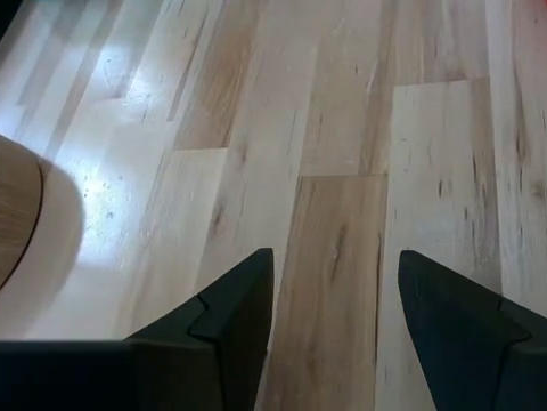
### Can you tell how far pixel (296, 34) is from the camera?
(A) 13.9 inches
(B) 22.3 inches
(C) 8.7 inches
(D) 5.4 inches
(C)

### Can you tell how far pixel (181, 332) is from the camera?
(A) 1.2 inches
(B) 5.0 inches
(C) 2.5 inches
(C)

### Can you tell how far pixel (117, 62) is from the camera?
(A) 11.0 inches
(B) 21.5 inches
(A)

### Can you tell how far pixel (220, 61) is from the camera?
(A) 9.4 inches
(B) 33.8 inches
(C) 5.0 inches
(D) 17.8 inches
(A)

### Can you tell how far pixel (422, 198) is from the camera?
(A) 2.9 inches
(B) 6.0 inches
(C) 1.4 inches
(B)

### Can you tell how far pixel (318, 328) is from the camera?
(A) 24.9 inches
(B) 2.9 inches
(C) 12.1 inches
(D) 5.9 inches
(D)

